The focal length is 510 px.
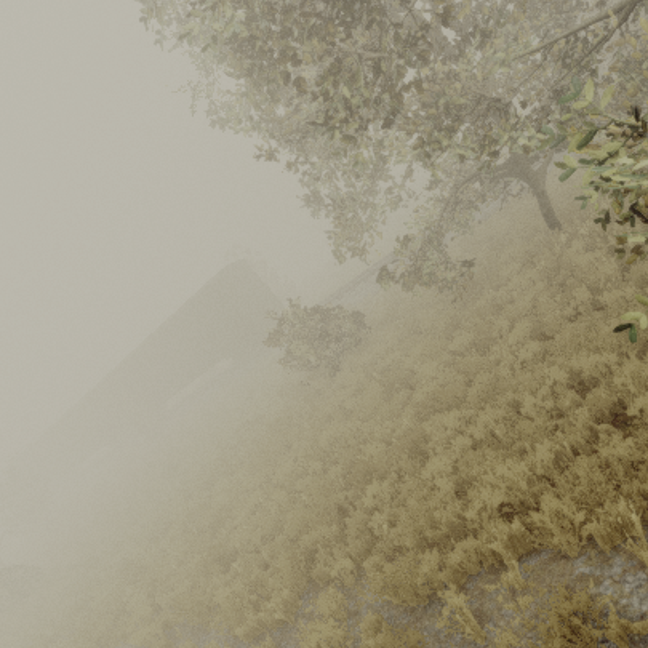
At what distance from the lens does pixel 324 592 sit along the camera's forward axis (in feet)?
23.9

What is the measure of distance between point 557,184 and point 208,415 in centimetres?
1966

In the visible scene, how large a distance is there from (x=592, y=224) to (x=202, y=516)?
11.7 m

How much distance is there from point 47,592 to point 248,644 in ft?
48.6

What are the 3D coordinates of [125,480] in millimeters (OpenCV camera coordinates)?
(-10475, 8565, 27916)

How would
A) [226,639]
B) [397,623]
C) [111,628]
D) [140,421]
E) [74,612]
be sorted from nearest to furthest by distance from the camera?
[397,623], [226,639], [111,628], [74,612], [140,421]

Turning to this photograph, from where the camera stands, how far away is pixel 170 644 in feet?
29.6

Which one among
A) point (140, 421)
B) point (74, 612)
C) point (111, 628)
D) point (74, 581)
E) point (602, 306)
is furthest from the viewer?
point (140, 421)

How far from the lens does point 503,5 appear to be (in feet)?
36.5

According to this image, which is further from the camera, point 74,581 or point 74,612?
point 74,581

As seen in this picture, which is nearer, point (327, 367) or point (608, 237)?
point (608, 237)

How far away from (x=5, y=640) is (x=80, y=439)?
27423 millimetres

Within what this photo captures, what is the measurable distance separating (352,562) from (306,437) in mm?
6531

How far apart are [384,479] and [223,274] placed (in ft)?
75.7

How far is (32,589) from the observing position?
2190cm

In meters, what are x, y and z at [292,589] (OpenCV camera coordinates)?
(-0.50, 4.20, 7.69)

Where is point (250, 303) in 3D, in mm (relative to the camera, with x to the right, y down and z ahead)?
(-4056, -972, 30560)

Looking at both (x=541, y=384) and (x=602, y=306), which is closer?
(x=541, y=384)

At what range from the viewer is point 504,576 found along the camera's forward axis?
4.92 meters

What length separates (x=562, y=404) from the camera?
262 inches

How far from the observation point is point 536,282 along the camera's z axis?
10.9m

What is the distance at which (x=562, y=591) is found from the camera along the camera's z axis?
3.86 meters
